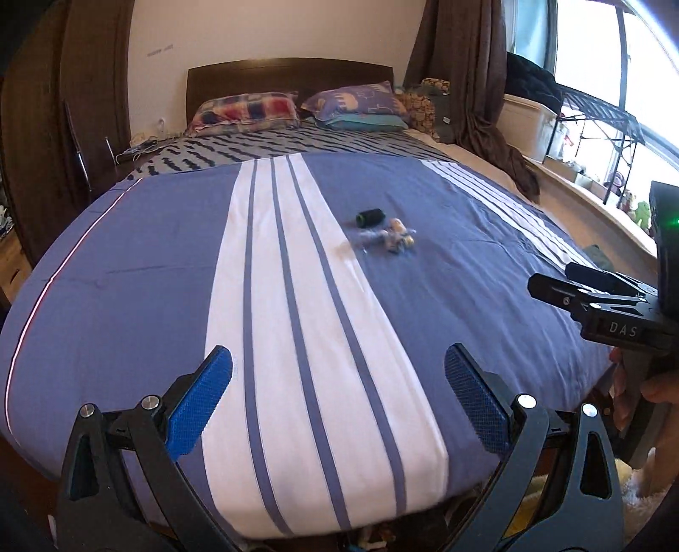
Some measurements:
Prompt: The spot at pixel (344, 488) — depth? Tell me briefly.
Response: Somewhere near 6.1 inches.

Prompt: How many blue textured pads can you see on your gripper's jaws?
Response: There are two blue textured pads, one on each jaw.

Prompt: So how far away from us is the white storage box @ (531, 123) in this picture? Tell me briefly.
Response: Depth: 35.6 inches.

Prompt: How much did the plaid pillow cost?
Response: I can't tell what the plaid pillow cost just from looking at it.

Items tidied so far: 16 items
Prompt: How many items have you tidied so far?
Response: I have tidied 16 items so far.

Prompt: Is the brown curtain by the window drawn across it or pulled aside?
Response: Pulled aside

Prompt: The spot at pixel (442, 371) closer than the blue striped duvet @ (127, 297)?
Response: Yes.

Prompt: Distance of the spot @ (397, 238) from the lens? Tell me briefly.
Response: Approximately 15.4 inches.

